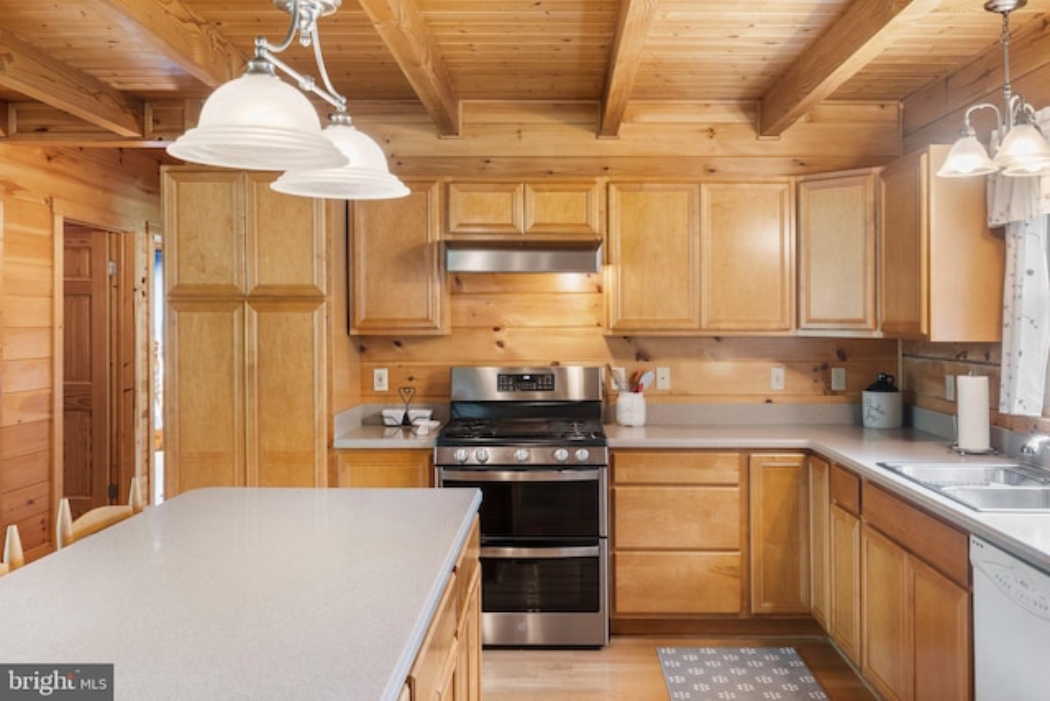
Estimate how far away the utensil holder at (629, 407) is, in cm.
349.8
